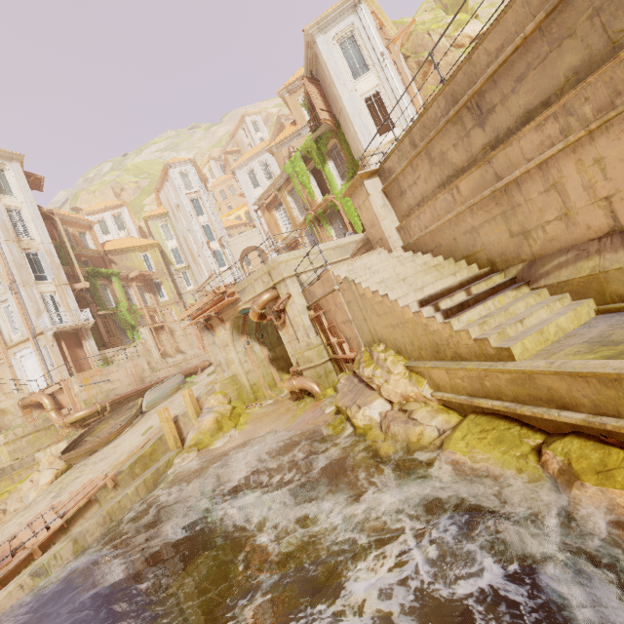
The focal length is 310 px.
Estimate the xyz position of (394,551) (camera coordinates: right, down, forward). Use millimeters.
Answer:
(1302, 3782, 4930)

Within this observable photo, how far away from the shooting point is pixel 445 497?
5.79 m

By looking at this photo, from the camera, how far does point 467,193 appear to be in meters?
7.77

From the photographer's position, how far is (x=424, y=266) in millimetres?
9086

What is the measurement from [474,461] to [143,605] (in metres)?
7.47

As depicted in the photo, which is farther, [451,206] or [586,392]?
[451,206]

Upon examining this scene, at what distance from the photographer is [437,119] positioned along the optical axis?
26.2 feet

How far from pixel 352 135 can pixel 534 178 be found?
16.4 metres

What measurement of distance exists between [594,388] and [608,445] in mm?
773

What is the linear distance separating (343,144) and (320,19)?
6752 millimetres

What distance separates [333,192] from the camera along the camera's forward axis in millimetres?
23312

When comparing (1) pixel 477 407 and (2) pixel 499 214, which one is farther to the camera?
(2) pixel 499 214

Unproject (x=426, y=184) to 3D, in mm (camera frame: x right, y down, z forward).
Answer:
(3336, -3705, 9086)

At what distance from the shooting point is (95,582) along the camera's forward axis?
338 inches

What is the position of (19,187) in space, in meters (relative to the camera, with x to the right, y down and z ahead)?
(-24.87, -10.55, 26.48)

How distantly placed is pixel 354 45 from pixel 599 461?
23583mm

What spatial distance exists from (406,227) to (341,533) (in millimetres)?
8601

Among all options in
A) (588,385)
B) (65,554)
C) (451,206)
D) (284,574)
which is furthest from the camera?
(65,554)

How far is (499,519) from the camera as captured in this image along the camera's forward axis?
5.04 m

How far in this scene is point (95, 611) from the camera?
23.6 ft

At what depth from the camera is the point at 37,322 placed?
78.1 feet

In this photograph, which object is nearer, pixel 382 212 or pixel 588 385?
pixel 588 385

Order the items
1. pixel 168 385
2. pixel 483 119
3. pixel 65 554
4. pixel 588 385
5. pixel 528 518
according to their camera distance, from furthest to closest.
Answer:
1. pixel 168 385
2. pixel 65 554
3. pixel 483 119
4. pixel 528 518
5. pixel 588 385
